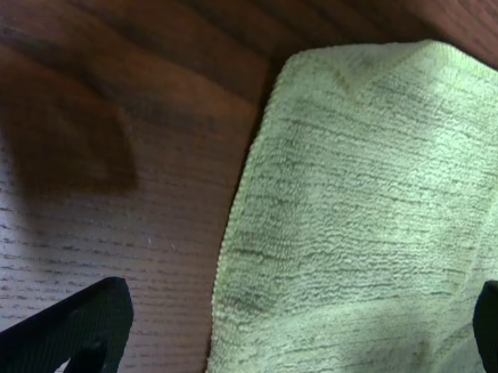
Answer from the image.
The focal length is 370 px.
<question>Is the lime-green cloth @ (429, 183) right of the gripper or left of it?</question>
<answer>Right</answer>
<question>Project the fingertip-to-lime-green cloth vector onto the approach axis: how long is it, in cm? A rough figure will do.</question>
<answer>Roughly 8 cm</answer>
